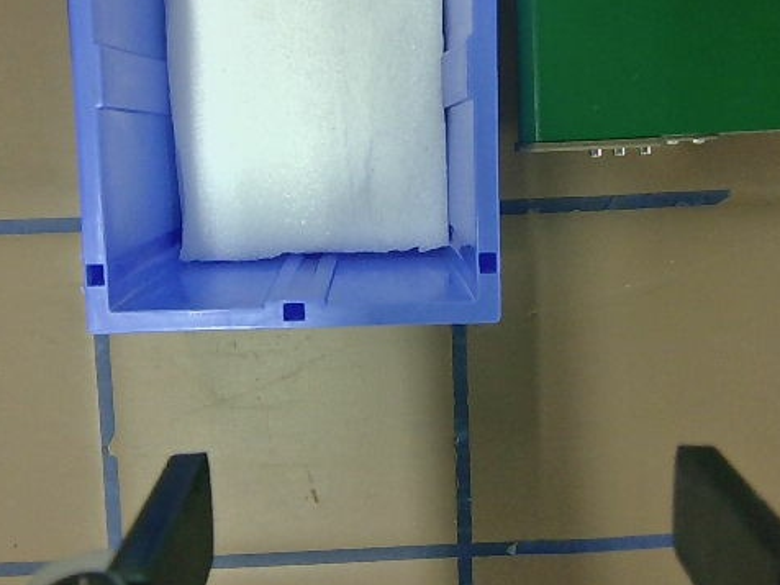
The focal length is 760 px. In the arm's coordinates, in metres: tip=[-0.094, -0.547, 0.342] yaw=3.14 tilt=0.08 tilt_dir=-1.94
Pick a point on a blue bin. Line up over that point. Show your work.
Blue bin: at (141, 289)
Going straight down, the gripper lands at: (394, 292)
Error right in the image ≈ -0.135 m
Error up in the image ≈ 0.001 m
Image right, in the arm's axes = (cos(yaw), sin(yaw)) = (cos(3.14), sin(3.14)) = (-1.000, 0.002)
Image up, in the arm's axes = (-sin(yaw), cos(yaw)) = (-0.002, -1.000)
Move = error right × image right + error up × image up = -0.135 × (-1.000, 0.002) + 0.001 × (-0.002, -1.000) = (0.135, -0.001) m
Goal = tip + move = (-0.094, -0.547) + (0.135, -0.001) = (0.041, -0.548) m
Length of the move = √(0.135² + (-0.001)²) = 0.135 m
Already lined up (within 0.02 m)? 0.135 ≥ 0.02, so no
